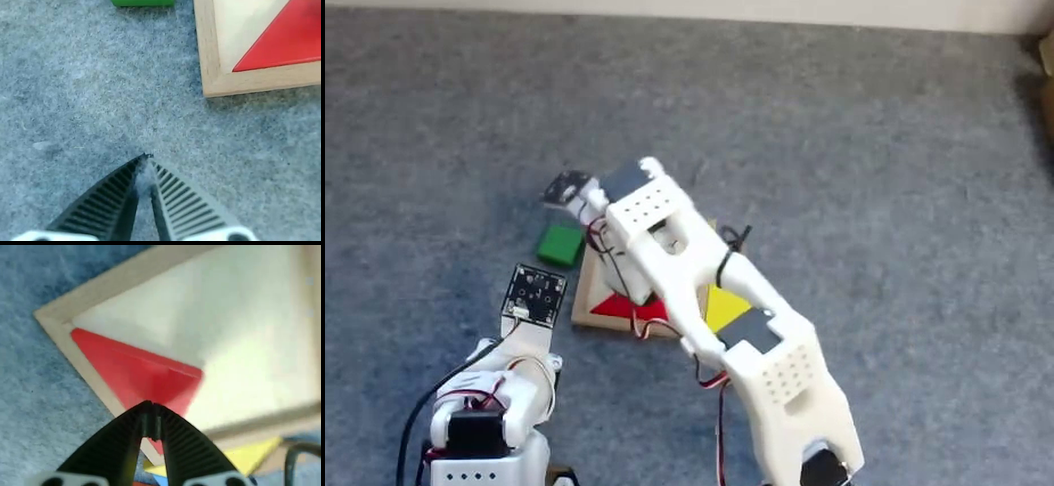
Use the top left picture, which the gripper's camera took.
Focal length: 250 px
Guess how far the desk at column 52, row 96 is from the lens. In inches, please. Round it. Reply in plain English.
From where the picture was taken, the desk at column 52, row 96 is about 6 in away.
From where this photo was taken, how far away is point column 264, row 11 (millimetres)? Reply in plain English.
In this image, the depth of point column 264, row 11 is roughly 130 mm.
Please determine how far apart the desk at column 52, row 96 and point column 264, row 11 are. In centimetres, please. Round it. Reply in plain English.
Point column 264, row 11 lies at a distance from the desk at column 52, row 96 of about 13 cm.
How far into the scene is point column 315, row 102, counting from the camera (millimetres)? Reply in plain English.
Measured from the camera, point column 315, row 102 is 127 mm away.
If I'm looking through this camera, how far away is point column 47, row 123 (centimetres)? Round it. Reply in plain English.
From the lens, point column 47, row 123 is about 15 cm away.
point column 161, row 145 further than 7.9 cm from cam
yes
